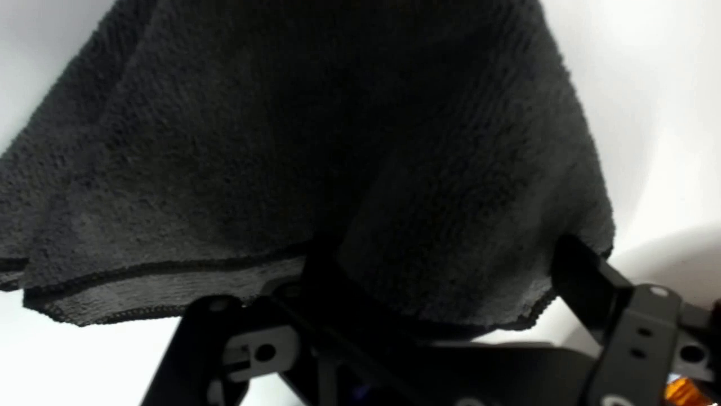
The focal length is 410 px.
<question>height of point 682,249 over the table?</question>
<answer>Point 682,249 is 0 cm above the table.</answer>
